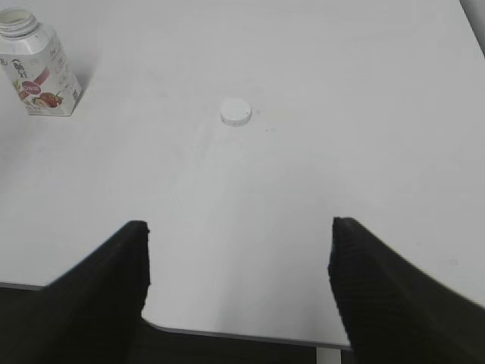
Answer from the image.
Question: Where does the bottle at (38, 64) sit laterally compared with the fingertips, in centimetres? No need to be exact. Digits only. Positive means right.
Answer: -21

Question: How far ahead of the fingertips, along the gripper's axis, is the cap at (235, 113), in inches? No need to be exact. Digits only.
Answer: 13

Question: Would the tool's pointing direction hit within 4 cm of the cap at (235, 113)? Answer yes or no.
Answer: no

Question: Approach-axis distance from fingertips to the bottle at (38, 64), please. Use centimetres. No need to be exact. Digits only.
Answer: 32

